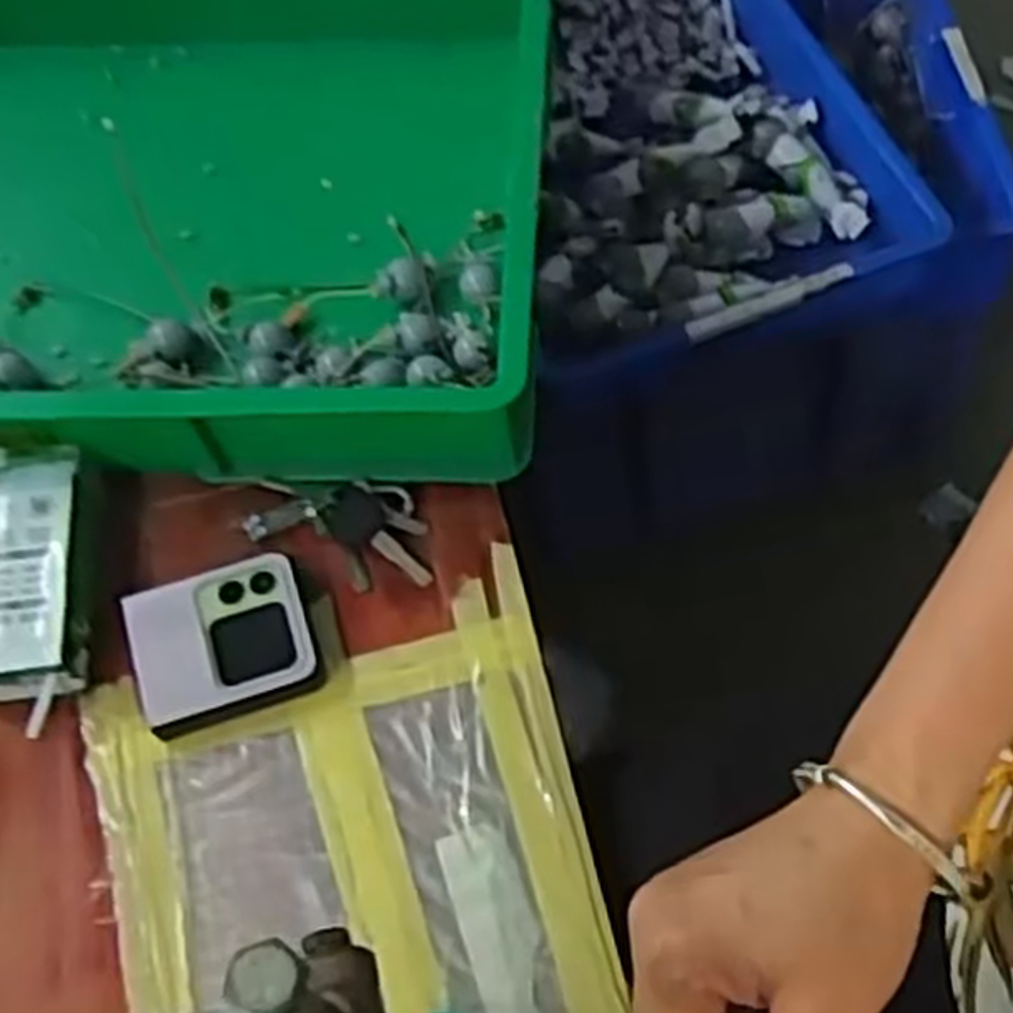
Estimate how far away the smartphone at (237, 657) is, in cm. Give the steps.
Edge pixels: (132, 673), (312, 617)
Actual span across the view ≈ 9.4 cm
Span in the image = √((312 - 132)² + (673 - 617)²) = 189 px
Focal length ≈ 1260 px
Distance = focal length × actual span / span in the image = 1260 × 9.4 / 189 = 62.7 cm
